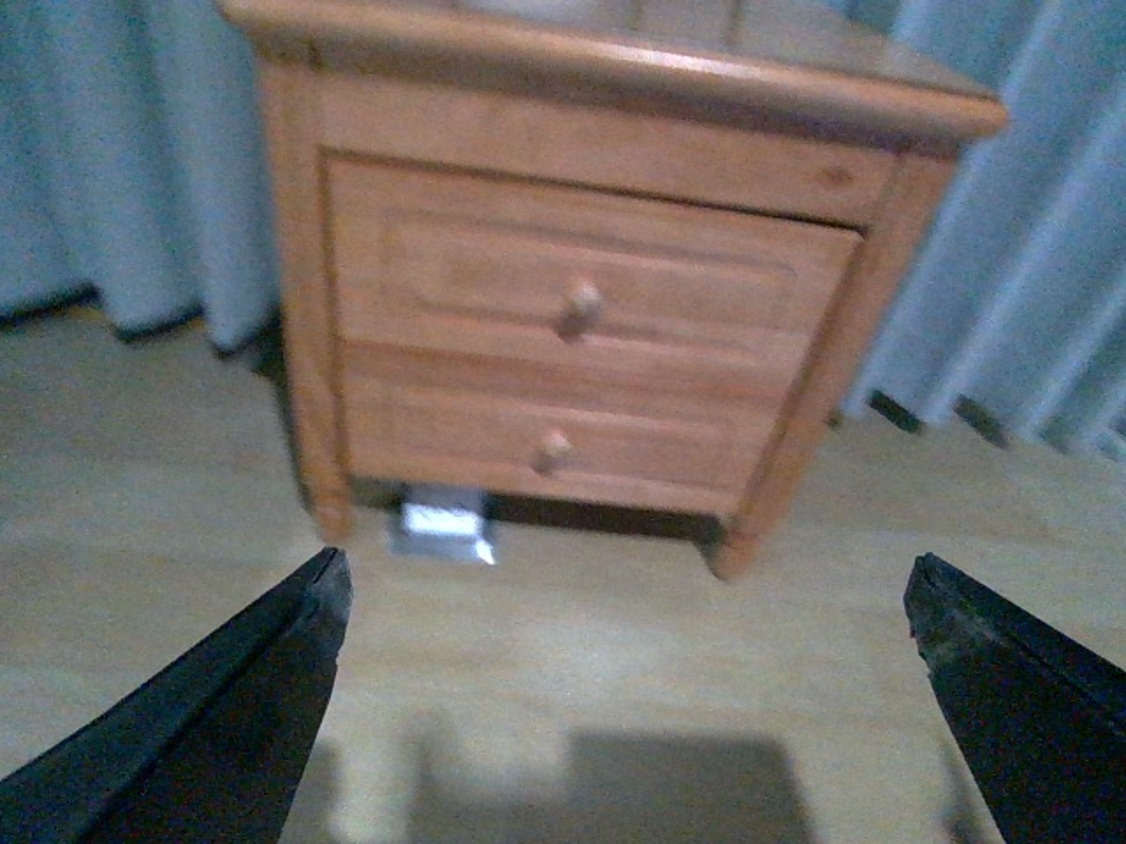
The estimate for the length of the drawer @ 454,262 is 0.360 m.
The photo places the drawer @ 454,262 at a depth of 0.500 m.
